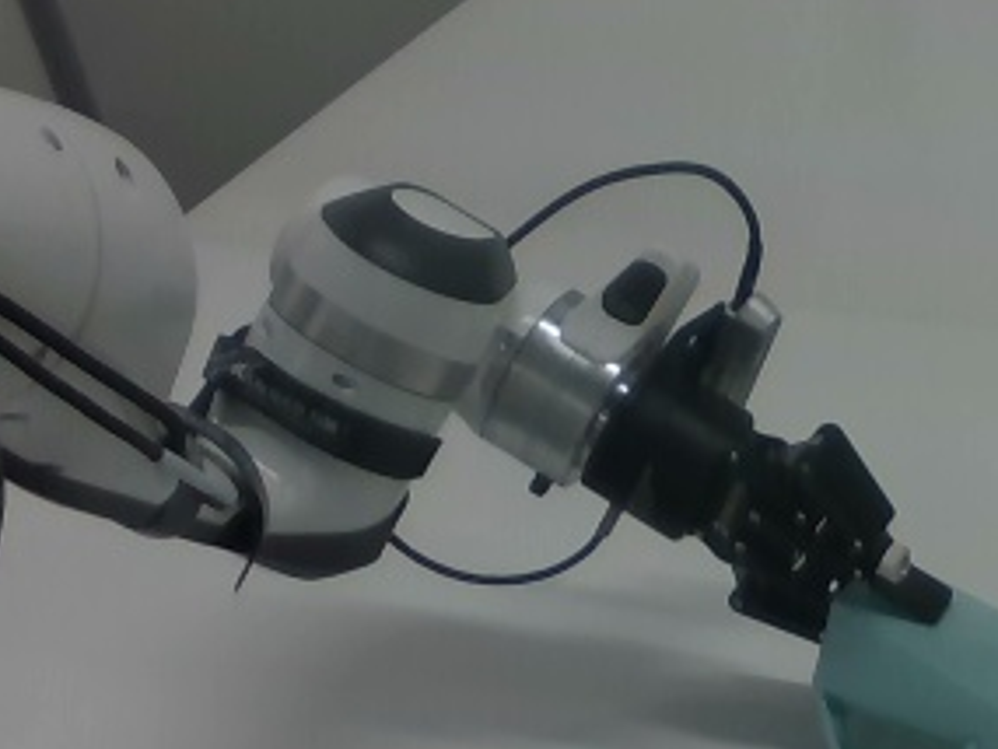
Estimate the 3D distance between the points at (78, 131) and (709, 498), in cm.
39.4
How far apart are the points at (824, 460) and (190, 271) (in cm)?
33.1
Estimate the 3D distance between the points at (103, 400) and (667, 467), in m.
0.313
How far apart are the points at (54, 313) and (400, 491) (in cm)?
28.7
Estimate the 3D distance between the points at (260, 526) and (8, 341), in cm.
24.4
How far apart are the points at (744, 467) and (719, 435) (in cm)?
1.9
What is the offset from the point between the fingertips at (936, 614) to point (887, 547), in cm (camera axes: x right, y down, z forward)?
-2.4, -3.2, -0.8
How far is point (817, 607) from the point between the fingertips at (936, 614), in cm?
6.0
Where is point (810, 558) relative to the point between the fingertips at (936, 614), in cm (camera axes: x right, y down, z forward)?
-6.1, -2.8, -1.0
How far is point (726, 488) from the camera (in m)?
1.020
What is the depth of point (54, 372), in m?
0.710
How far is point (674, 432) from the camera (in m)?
1.003
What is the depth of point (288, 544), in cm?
93.1
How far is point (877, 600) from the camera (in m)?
1.026
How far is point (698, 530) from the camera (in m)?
1.048
